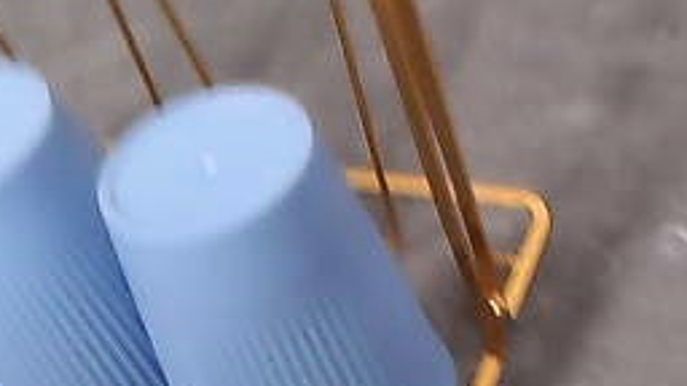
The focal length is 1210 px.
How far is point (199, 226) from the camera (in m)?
0.283
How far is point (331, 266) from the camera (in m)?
0.298
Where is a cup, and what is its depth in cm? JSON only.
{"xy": [309, 368], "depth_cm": 30.4}
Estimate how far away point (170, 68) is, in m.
0.562
